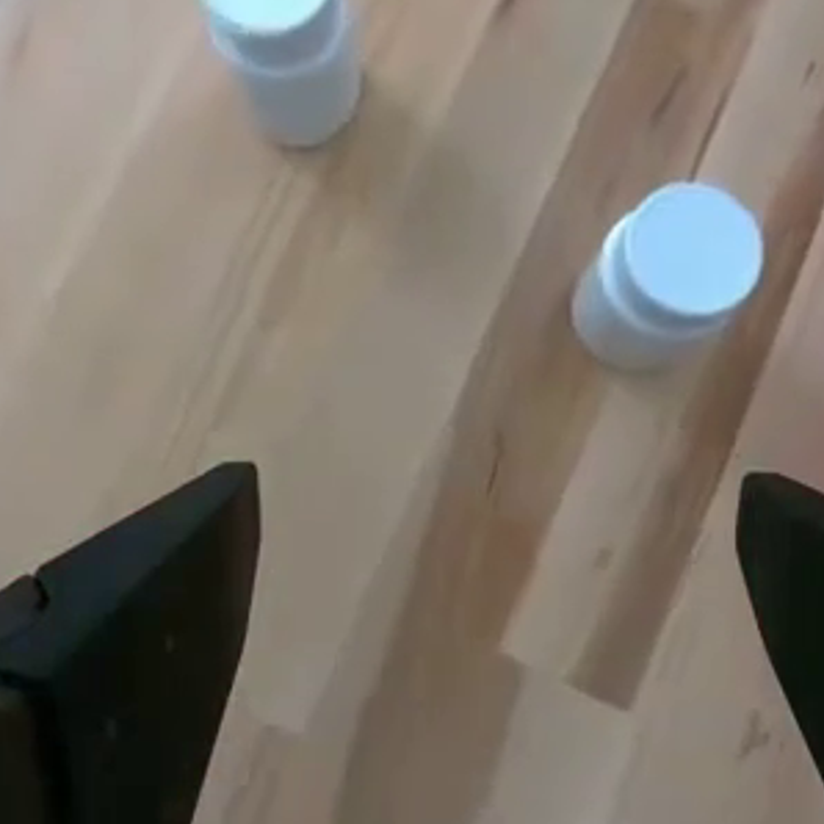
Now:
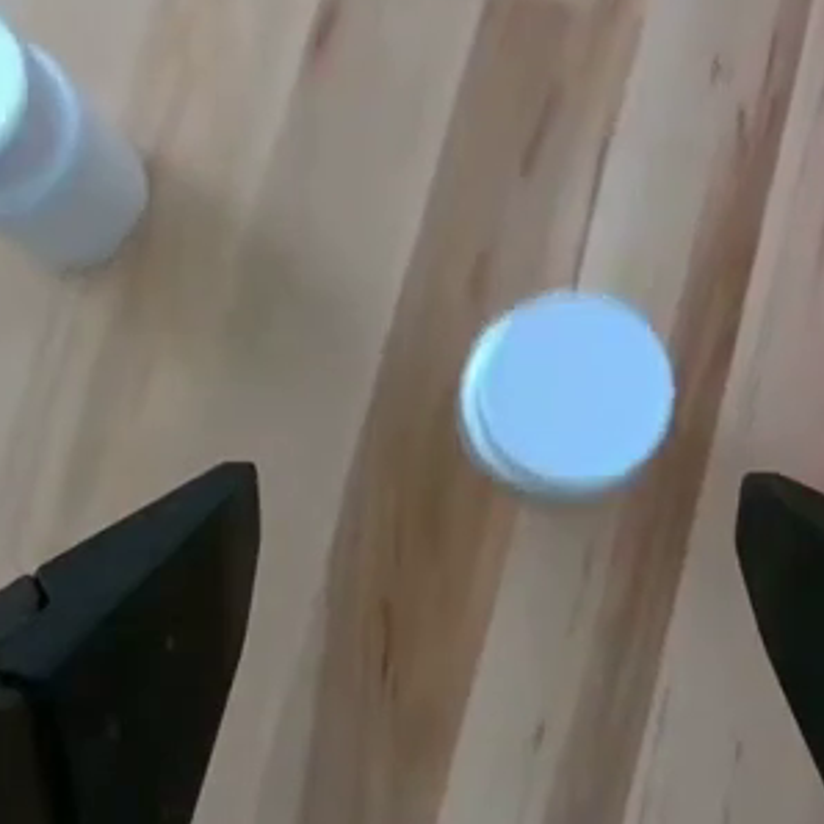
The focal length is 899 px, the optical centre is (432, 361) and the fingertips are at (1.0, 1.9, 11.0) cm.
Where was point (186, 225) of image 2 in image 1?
[383, 128]
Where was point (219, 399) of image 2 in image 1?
[388, 274]
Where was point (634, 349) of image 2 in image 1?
[741, 228]
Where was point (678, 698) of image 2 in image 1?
[715, 543]
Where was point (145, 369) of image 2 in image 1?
[332, 242]
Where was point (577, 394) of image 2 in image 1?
[697, 251]
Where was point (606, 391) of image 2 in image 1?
[718, 252]
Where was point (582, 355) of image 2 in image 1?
[702, 227]
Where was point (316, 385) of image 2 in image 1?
[466, 265]
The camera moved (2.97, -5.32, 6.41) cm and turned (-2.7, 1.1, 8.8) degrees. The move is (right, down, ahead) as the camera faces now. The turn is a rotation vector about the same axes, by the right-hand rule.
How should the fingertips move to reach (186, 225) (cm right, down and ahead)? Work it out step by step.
Same point in image 1: (383, 128)
Lens distortion: small
Without the rotation = (383, 128) rotated by (2.7, -1.1, -8.8) degrees = (326, 94)
Disparity in x = 326 - 186 = 140 px
Pixels from centre = 326 - 432 = -106 px
Depth = (focal length * move right - pixels from centre * move ahead) / disparity = (899 * 2.97 - (-106) * 6.41) / 140 = (2670.03 - (-679.46)) / 140 = 3349.49 / 140 = 23.9 cm
Right of the camera = (x - centre x) * depth / focal length = (186 - 432) * 23.9 / 899 = -6.5 cm
Down from the camera = (y - centre y) * depth / focal length = (225 - 361) * 23.9 / 899 = -3.6 cm
From the fingertips = (right, down, depth) - fingertips = (-6.5, -3.6, 23.9) - (1.0, 1.9, 11.0) = (-7.5, -5.5, 12.9) cm
Would closing now pinch that exact spot? no
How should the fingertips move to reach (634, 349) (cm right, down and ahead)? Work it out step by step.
Same point in image 1: (741, 228)
Lens distortion: small
Without the rotation = (741, 228) rotated by (2.7, -1.1, -8.8) degrees = (697, 141)
Disparity in y = 141 - 349 = -208 px
Pixels from centre = 141 - 361 = -220 px
Depth = (focal length * move down - pixels from centre * move ahead) / disparity = (899 * (-5.32) - (-220) * 6.41) / (-208) = (-4782.68 - (-1410.2)) / (-208) = -3372.48 / (-208) = 16.2 cm
Right of the camera = (x - centre x) * depth / focal length = (634 - 432) * 16.2 / 899 = 3.6 cm
Down from the camera = (y - centre y) * depth / focal length = (349 - 361) * 16.2 / 899 = -0.2 cm
From the fingertips = (right, down, depth) - fingertips = (3.6, -0.2, 16.2) - (1.0, 1.9, 11.0) = (2.6, -2.1, 5.2) cm
Would closing now pinch that exact spot? no
